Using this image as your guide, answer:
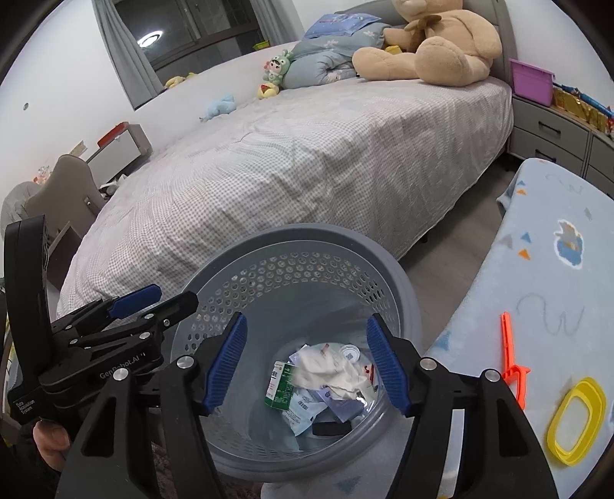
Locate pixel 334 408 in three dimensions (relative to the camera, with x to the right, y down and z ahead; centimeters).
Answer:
(4.1, 23.2, 30.6)

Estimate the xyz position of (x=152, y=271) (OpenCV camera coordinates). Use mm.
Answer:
(-241, 23, 310)

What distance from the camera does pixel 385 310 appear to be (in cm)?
22.2

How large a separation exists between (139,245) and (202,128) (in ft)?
3.546

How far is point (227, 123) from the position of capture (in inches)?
32.35

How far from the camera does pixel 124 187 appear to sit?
78.0 cm

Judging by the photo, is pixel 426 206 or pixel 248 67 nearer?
pixel 426 206

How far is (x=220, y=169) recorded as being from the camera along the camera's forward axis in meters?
0.381

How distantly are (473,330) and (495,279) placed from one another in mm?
61

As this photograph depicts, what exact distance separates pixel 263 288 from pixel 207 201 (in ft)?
0.525

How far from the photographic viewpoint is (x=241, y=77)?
1.308 metres

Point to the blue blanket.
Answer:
(557, 292)

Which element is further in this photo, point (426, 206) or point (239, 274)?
point (426, 206)

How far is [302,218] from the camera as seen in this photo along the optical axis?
0.389 metres

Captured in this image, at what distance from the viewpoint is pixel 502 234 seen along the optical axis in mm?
200

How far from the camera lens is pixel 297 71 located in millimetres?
1094

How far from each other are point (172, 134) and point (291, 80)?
0.895 metres

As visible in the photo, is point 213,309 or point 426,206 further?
point 426,206
